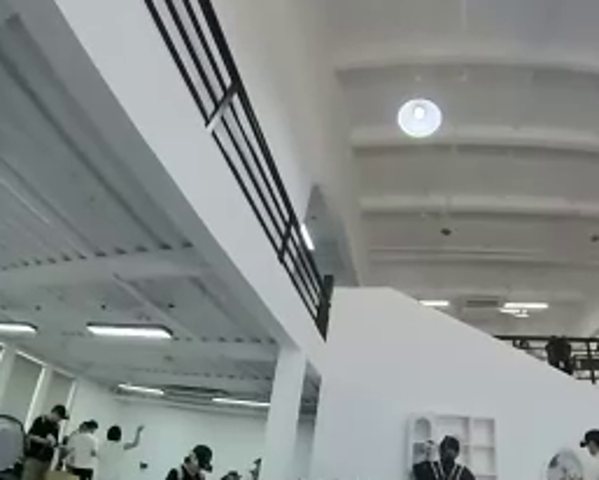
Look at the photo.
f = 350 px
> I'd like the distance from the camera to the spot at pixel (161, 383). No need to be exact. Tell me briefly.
Close to 6.4 meters.
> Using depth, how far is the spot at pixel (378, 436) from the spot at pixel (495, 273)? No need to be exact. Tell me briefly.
Looks like 6.5 meters.
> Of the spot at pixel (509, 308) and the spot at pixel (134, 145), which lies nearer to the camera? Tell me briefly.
The spot at pixel (134, 145) is in front.
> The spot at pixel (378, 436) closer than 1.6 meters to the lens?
no
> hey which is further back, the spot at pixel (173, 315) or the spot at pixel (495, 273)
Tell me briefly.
The spot at pixel (495, 273) is further.
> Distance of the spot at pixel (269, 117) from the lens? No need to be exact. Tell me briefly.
Maybe 3.9 meters.
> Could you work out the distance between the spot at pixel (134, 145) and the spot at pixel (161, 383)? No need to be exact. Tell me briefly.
Just about 5.9 meters.
